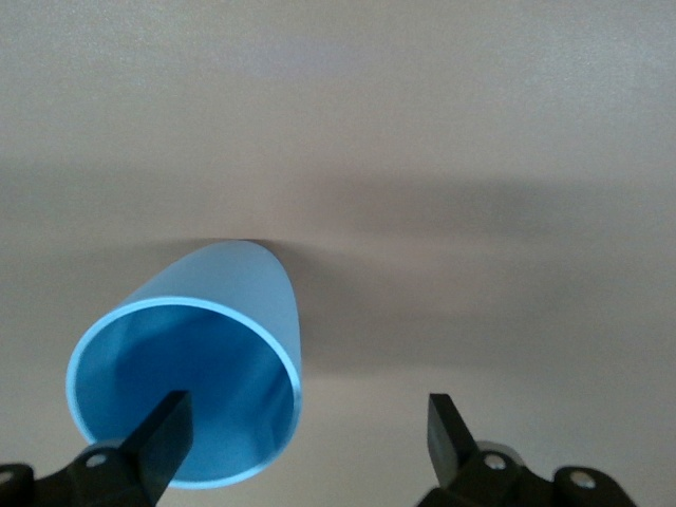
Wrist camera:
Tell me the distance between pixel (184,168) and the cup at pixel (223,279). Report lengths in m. The direct distance between pixel (184,168) and the cup at pixel (223,279) works out to 0.093m.
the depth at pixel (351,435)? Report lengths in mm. The z-distance from the camera to pixel (351,435) is 272mm.
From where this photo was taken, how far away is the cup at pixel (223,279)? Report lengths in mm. From the viewpoint of this photo, the cup at pixel (223,279) is 146mm away.
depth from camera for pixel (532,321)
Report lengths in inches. Seen from the camera, pixel (532,321) lies at a depth of 9.8in.
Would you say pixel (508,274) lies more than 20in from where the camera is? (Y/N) N.
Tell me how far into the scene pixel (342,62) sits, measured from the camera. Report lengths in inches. Pixel (342,62) lies at roughly 7.8in from the camera.
